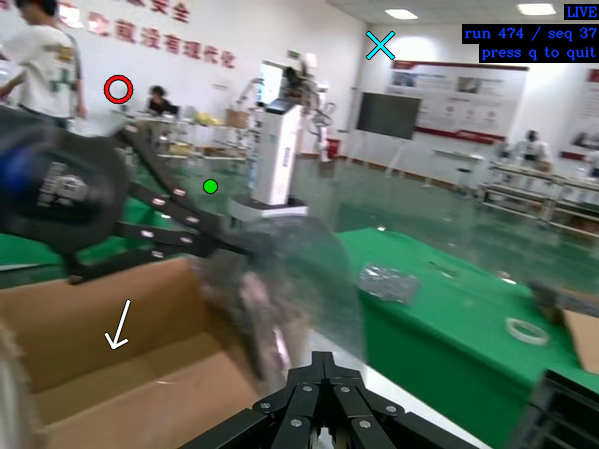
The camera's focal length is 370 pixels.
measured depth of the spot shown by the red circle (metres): 5.1
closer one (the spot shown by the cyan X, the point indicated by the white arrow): point indicated by the white arrow
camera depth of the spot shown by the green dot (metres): 4.7
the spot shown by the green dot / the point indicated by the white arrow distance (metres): 4.3
